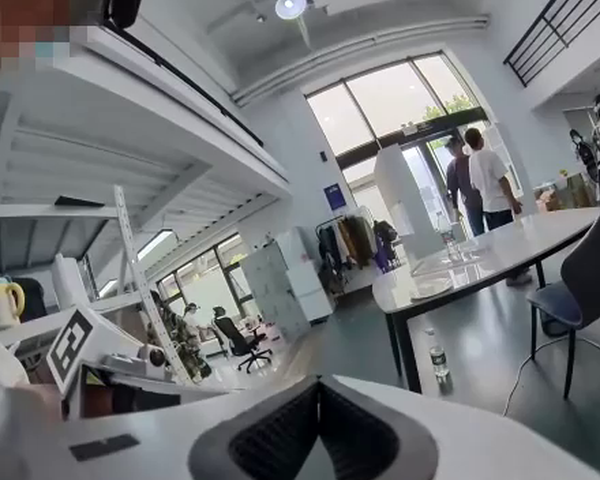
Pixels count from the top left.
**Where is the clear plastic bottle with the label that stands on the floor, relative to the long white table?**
Under it, near a table leg

**What distance is the table near (x=480, y=267) from the camera at?**
0.56 m.

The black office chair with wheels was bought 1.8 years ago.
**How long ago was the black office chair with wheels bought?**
1.8 years ago

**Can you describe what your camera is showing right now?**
A tilted wide-angle view of a bright, high-ceilinged workspace with tables, chairs, shelving, hanging clothes and two people near a large window, with black gripper fingers at the bottom.

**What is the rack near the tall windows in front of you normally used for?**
It is used for hanging up clothes.

